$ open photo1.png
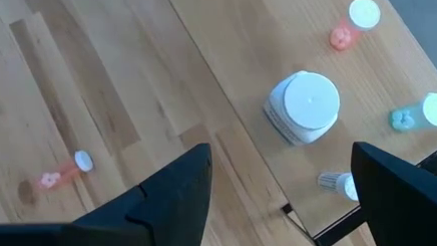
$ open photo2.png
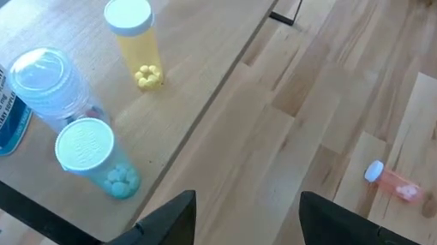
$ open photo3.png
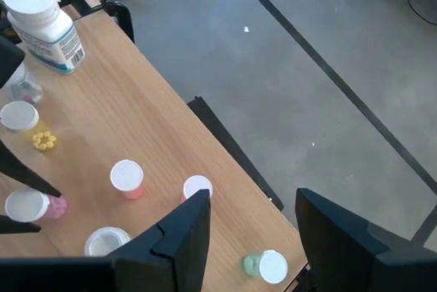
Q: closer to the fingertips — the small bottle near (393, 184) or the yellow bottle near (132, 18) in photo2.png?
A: the yellow bottle
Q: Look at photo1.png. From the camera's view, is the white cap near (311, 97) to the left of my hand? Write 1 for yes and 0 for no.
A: 0
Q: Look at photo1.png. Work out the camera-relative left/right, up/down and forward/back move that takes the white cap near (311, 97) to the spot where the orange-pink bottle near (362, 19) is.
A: right 4.9 cm / up 6.4 cm / forward 4.3 cm
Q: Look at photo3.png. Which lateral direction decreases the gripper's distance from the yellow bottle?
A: left
